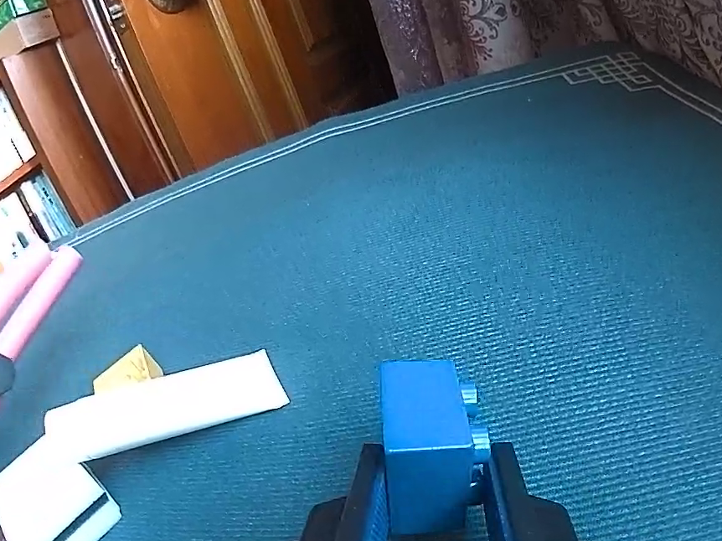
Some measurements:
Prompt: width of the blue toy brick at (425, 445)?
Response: 0.7 in

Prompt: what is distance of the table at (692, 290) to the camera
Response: 6.8 in

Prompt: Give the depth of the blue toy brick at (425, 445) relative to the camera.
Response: 4.2 in

